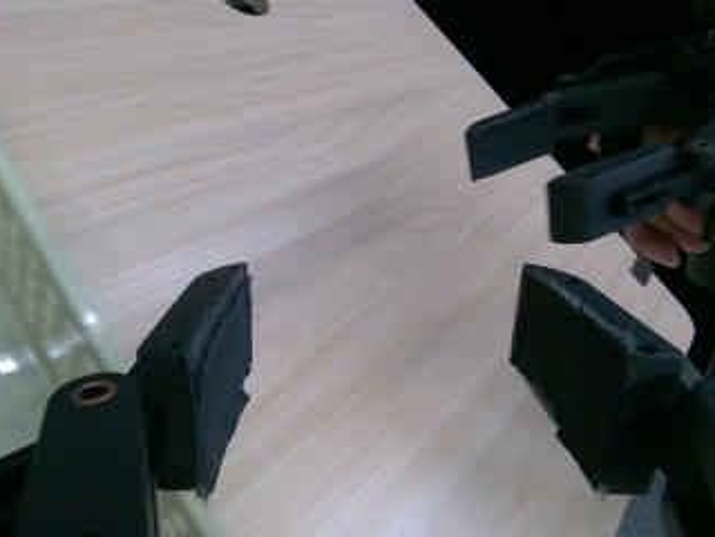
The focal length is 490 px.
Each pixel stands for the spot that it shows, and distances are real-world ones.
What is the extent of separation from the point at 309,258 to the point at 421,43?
13.57 inches

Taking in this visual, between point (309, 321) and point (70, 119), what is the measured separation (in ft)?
0.622

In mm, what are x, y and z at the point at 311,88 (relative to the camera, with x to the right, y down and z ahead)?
(-39, -153, 412)

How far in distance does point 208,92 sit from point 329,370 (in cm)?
21.9

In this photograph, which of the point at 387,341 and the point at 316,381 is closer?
the point at 316,381

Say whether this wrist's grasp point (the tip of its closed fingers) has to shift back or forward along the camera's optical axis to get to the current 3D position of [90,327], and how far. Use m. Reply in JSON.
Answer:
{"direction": "forward", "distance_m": 0.044}

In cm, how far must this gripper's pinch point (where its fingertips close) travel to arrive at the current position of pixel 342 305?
20.5

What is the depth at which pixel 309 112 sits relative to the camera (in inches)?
15.51

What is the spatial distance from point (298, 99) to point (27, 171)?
20.9cm

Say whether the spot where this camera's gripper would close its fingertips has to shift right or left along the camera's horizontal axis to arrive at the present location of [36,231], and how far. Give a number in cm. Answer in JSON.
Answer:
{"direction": "left", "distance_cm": 11.8}

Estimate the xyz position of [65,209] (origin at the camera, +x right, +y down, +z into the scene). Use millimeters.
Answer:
(-159, -32, 259)

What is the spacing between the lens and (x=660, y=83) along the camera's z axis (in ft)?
0.671

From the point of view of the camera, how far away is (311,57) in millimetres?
433

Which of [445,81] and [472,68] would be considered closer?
[445,81]

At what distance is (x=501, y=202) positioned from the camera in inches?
18.31

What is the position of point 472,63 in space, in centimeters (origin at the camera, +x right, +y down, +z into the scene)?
(14.6, -26.1, 62.1)

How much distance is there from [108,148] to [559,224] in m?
0.259

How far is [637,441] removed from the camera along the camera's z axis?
0.227 ft

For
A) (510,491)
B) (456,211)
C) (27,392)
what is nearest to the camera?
(27,392)

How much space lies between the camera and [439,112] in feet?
1.608

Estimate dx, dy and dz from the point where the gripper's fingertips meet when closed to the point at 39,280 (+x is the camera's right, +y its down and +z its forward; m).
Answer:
(-0.125, -0.003, 0.062)

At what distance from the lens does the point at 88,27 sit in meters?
0.326

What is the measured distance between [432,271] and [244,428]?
0.615ft

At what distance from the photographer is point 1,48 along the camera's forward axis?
286 mm

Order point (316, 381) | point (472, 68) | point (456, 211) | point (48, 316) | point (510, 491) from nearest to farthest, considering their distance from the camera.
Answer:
point (48, 316) < point (316, 381) < point (510, 491) < point (456, 211) < point (472, 68)

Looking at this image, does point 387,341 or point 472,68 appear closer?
point 387,341

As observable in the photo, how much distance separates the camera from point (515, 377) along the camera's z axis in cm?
36.1
